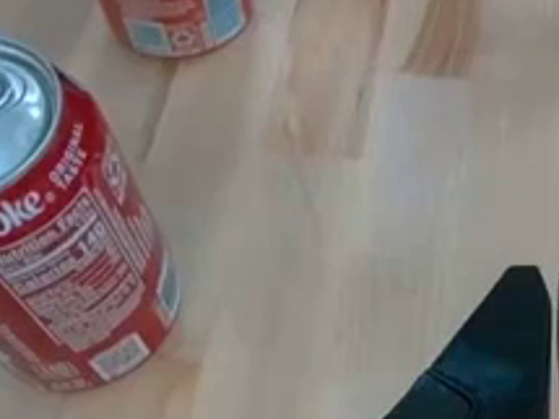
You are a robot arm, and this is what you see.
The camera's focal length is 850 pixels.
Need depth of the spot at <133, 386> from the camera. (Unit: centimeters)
The camera is 32.1cm from the spot at <133, 386>.
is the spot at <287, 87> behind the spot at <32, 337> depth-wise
yep
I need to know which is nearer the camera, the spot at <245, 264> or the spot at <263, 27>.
The spot at <245, 264>, I think.
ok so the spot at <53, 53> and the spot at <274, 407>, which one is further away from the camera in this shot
The more distant is the spot at <53, 53>.
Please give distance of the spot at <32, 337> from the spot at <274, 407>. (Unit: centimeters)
Straight line: 8.5cm.
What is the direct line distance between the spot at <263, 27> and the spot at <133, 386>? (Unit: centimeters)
The distance is about 17.2cm.
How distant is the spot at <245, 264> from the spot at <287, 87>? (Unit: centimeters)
Around 8.7cm, point to point.
